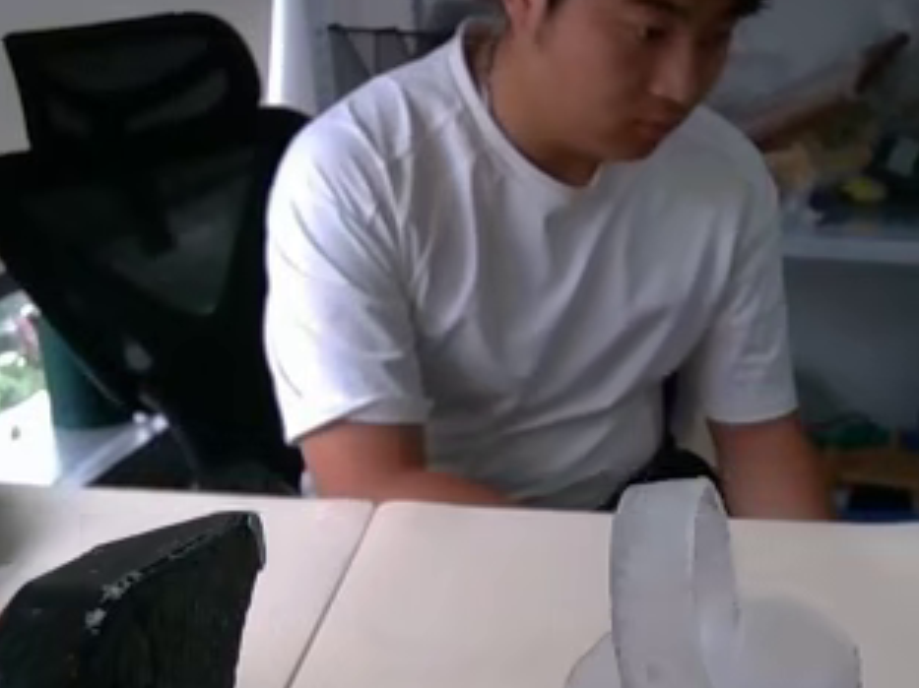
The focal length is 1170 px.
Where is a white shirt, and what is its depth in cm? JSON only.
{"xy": [465, 296], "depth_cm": 94.8}
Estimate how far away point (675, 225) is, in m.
1.002
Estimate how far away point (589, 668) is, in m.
0.153
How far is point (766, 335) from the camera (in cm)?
108.0
